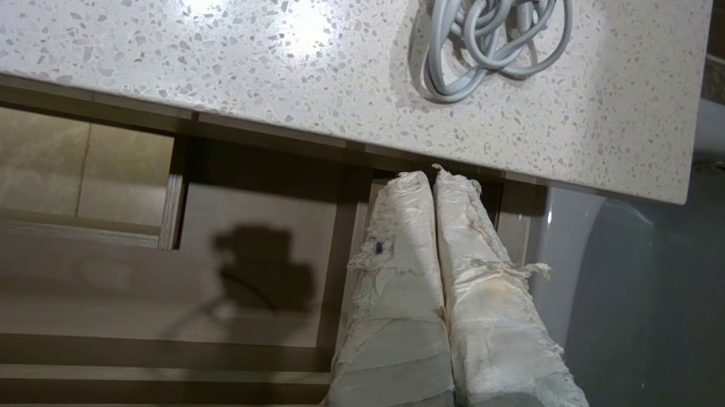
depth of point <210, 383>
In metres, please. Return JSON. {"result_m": 0.665}
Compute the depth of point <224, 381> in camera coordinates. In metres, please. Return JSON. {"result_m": 0.676}
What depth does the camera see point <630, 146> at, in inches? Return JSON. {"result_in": 12.0}
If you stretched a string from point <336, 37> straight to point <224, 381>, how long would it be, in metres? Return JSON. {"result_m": 0.577}
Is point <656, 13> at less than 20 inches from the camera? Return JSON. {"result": true}
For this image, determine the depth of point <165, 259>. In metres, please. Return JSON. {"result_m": 0.736}
